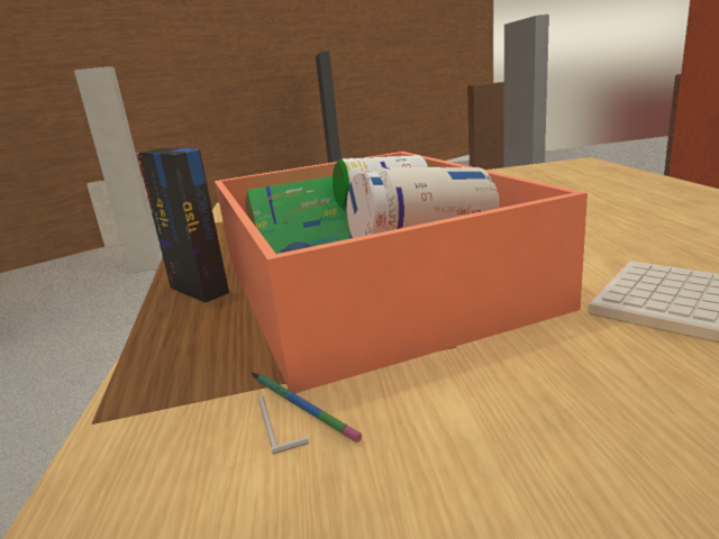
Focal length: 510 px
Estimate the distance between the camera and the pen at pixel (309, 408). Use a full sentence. The pen at pixel (309, 408) appears at a camera distance of 39.1 cm.
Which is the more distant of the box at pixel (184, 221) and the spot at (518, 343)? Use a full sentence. Out of the box at pixel (184, 221) and the spot at (518, 343), the one further from the camera is the box at pixel (184, 221).
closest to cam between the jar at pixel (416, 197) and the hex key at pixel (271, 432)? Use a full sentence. The nearer to the camera, of the jar at pixel (416, 197) and the hex key at pixel (271, 432), is the hex key.
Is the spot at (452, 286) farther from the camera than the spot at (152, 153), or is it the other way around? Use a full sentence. Out of the spot at (452, 286) and the spot at (152, 153), the one further from the camera is the spot at (152, 153).
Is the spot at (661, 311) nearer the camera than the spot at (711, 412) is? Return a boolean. false
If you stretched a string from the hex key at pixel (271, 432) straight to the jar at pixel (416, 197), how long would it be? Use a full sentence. In the real scene, the hex key at pixel (271, 432) and the jar at pixel (416, 197) are separated by 24.8 cm, point to point.
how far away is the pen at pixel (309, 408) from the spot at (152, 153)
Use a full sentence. Measured point to point, the spot at (152, 153) and the pen at pixel (309, 408) are 37.4 cm apart.
